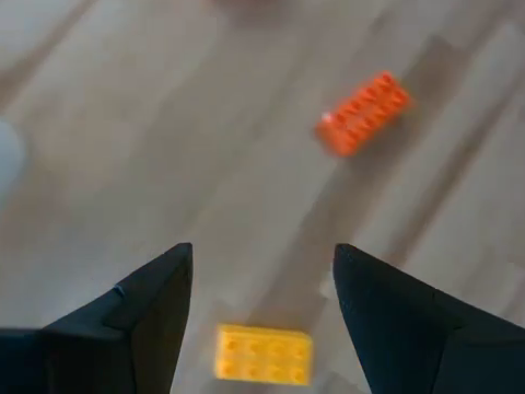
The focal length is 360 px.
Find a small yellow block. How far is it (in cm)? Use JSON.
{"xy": [264, 355], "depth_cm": 24.0}
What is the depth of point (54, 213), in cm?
25.3
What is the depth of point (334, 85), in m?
0.28
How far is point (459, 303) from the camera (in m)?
0.07
